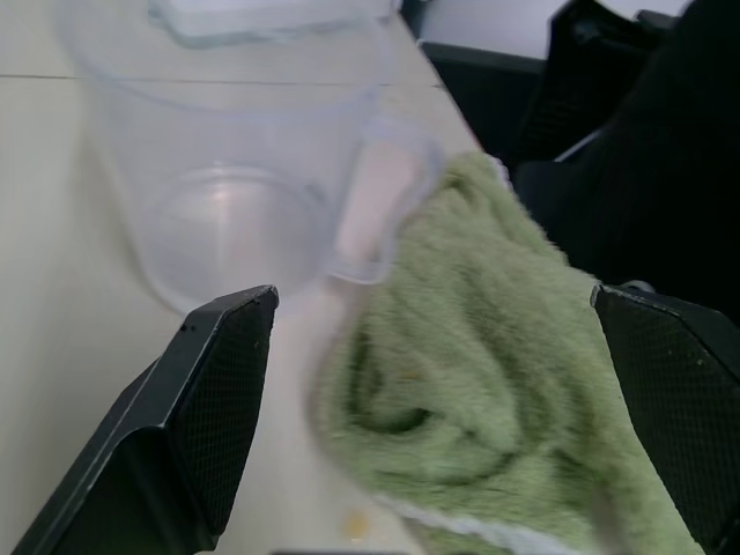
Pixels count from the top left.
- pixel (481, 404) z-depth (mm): 155
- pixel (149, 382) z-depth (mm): 62
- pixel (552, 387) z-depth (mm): 148
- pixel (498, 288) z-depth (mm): 169
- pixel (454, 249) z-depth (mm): 190
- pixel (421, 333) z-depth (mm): 168
